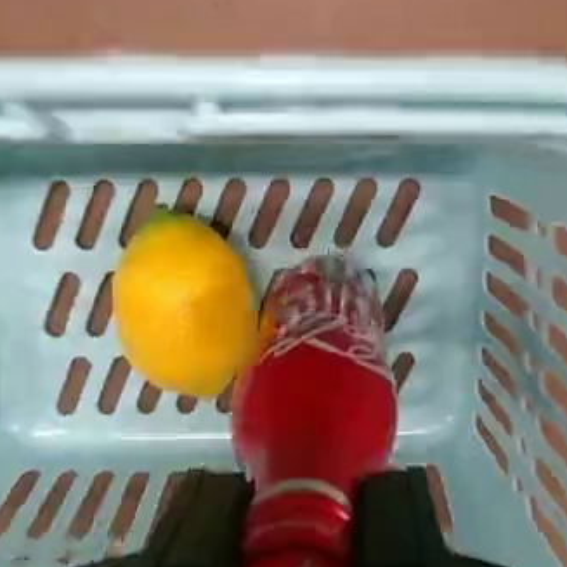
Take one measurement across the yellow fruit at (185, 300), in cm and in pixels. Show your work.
True size ≈ 8.4 cm
Edge pixels: (185, 214), (185, 394)
Size in pixels = 394 - 214 = 180 px
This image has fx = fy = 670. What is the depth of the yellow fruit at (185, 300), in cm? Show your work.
Depth = focal length × true size / size in pixels = 670 × 8.4 / 180 = 31.3 cm
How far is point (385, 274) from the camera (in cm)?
35.0
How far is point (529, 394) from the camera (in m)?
0.283
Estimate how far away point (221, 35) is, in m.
0.316
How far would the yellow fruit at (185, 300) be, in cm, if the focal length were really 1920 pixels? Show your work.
Depth = focal length × true size / size in pixels = 1920 × 8.4 / 180 = 89.6 cm
